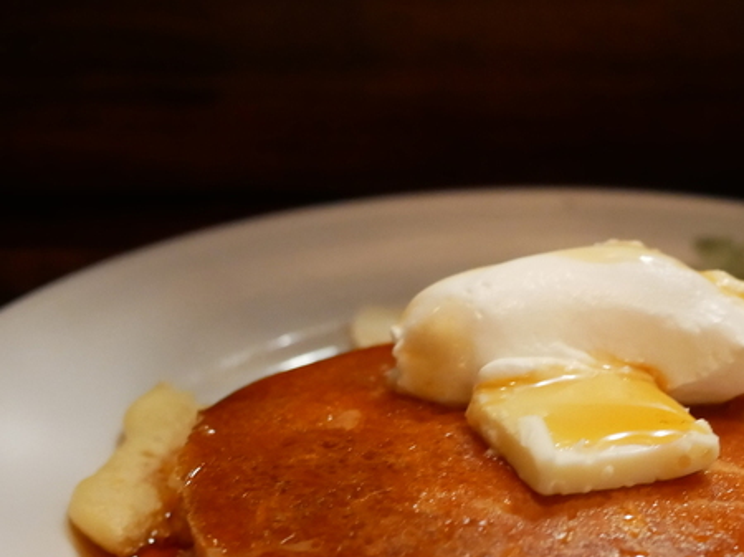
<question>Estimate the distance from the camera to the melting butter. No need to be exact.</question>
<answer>253mm</answer>
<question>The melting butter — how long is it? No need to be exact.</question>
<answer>42mm</answer>
